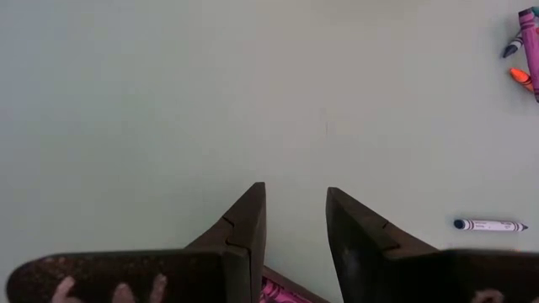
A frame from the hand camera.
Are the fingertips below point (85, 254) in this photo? No.
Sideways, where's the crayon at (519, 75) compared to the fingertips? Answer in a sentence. Laterally, the crayon at (519, 75) lies away from the gripper tips by 221 millimeters right.
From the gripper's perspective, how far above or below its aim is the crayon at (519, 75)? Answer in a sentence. The TCP, moving up or down in the tool frame to center on the crayon at (519, 75), needs to go 35 millimeters up.
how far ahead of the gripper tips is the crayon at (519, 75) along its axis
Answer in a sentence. Along the gripper's pointing direction, the crayon at (519, 75) lies ahead of the fingertips by 168 millimeters.
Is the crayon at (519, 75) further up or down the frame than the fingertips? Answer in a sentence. The crayon at (519, 75) is further up in the frame.
